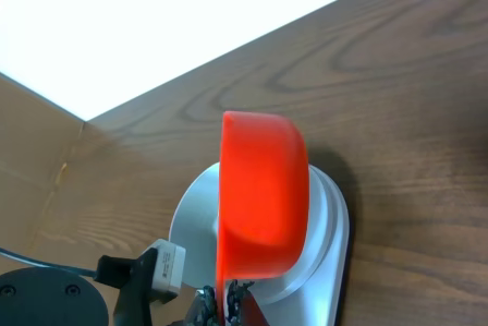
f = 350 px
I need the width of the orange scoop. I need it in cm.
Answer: 2.4 cm
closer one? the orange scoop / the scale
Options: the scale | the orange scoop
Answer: the orange scoop
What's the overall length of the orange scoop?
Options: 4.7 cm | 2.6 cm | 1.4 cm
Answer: 4.7 cm
